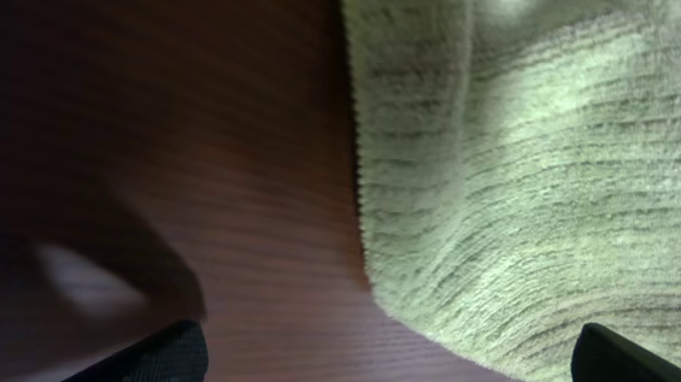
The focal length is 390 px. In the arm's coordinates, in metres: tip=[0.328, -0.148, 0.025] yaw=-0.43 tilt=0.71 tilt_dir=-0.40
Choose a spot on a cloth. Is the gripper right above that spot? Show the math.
Cloth: at (563, 166)
Going straight down, the gripper lands at: (304, 272)
Error right in the picture ≈ 0.100 m
Error up in the picture ≈ 0.020 m
Picture right, in the arm's axes = (cos(yaw), sin(yaw)) = (cos(-0.43), sin(-0.43)) = (0.909, -0.417)
Picture up, in the arm's axes = (-sin(yaw), cos(yaw)) = (0.417, 0.909)
Move = error right × picture right + error up × picture up = 0.100 × (0.909, -0.417) + 0.020 × (0.417, 0.909) = (0.099, -0.024) m
Goal = tip + move = (0.328, -0.148) + (0.099, -0.024) = (0.427, -0.172) m
Length of the move = √(0.099² + (-0.024)²) = 0.102 m
Lined up (within 0.02 m)? 0.102 ≥ 0.02, so no
